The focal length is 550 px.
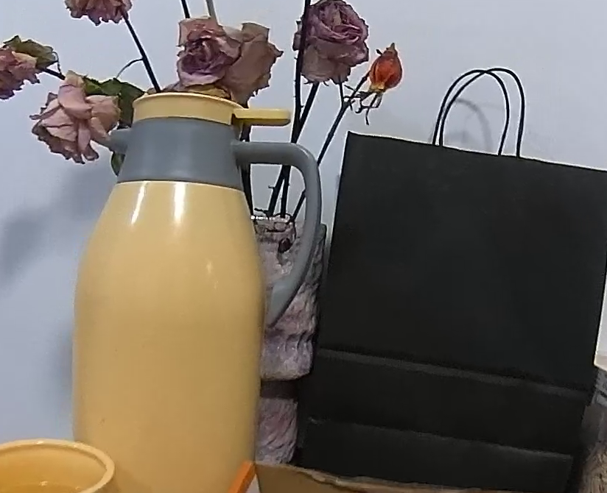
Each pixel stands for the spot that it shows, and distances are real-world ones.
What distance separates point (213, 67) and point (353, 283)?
0.721 ft

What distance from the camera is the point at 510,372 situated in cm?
44.9

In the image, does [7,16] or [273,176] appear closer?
[273,176]

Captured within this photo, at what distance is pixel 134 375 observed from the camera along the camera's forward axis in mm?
323

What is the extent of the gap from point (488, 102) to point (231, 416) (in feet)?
1.420

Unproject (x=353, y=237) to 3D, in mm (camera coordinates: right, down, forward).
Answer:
(44, -9, 482)

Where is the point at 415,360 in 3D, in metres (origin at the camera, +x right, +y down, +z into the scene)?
(0.099, 0.098, 0.468)

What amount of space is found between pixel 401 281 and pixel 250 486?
9.15 inches

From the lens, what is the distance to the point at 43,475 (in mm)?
302

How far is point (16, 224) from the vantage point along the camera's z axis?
2.154 ft

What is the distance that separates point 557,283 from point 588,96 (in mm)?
256

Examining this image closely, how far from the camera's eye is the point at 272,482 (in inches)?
13.03

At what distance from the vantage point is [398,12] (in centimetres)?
58.3

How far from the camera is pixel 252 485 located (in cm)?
31.4

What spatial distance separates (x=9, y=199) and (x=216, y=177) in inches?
17.57

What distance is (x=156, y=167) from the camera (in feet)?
1.156

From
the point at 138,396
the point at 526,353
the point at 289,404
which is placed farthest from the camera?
the point at 289,404

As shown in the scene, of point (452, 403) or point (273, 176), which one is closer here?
point (452, 403)

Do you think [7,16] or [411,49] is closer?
[411,49]

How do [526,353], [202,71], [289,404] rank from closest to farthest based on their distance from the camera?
[202,71] < [526,353] < [289,404]

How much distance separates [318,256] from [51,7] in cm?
53.4

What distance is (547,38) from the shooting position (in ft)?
1.833

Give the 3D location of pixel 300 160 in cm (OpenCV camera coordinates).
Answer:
(-0.2, -5.8, 36.7)
